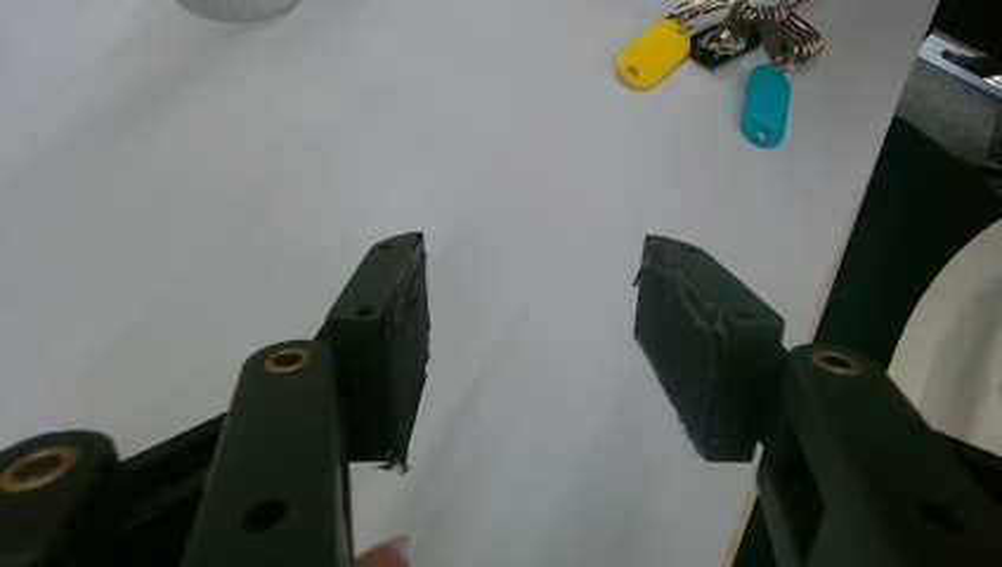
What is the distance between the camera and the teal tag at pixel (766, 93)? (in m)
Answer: 0.242 meters
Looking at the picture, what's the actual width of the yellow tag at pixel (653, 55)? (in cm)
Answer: 2.2 centimeters
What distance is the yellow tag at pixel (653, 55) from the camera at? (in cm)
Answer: 23.7 centimeters
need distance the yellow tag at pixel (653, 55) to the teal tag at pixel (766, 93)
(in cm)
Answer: 5.8 centimeters
